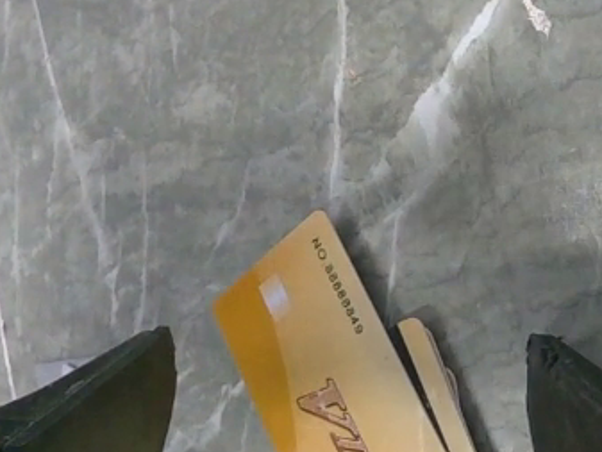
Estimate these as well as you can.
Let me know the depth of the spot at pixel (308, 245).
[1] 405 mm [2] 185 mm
[2]
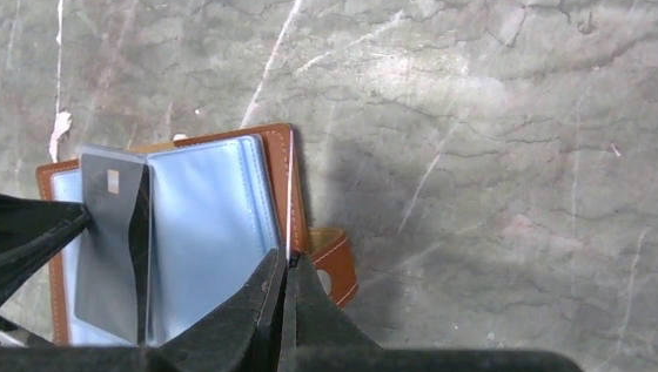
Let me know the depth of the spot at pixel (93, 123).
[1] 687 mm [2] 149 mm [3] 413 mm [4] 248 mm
[4]
